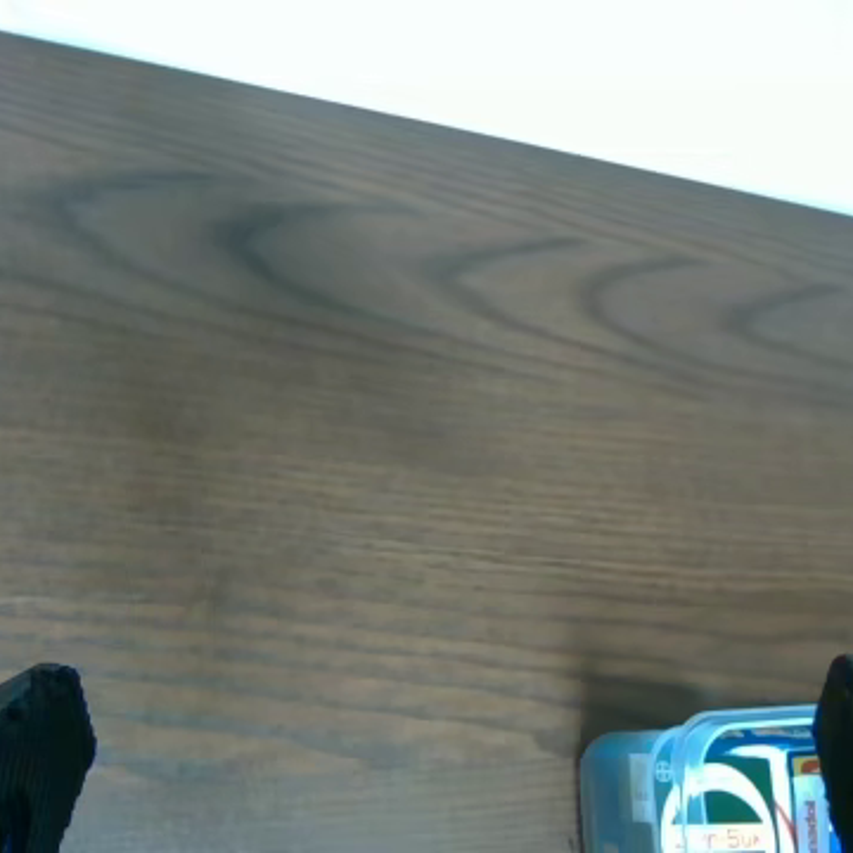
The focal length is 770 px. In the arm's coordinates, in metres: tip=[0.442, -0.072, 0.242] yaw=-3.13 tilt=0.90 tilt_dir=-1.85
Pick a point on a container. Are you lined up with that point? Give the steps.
Container: at (624, 771)
Spot straight below the gripper: (217, 727)
Offset right in the picture ≈ 0.163 m
Offset up in the picture ≈ -0.014 m
Picture right, in the arm's axes = (cos(yaw), sin(yaw)) = (cos(-3.13), sin(-3.13)) = (-1.000, -0.012)
Picture up, in the arm's axes = (-sin(yaw), cos(yaw)) = (0.012, -1.000)
Move = offset right · picture right + offset up · picture up = 0.163 · (-1.000, -0.012) + (-0.014) · (0.012, -1.000) = (-0.163, 0.012) m
Goal = tip + move = (0.442, -0.072) + (-0.163, 0.012) = (0.279, -0.060) m
Length of the move = √((-0.163)² + 0.012²) = 0.163 m
Lined up (within 0.02 m)? 0.163 ≥ 0.02, so no
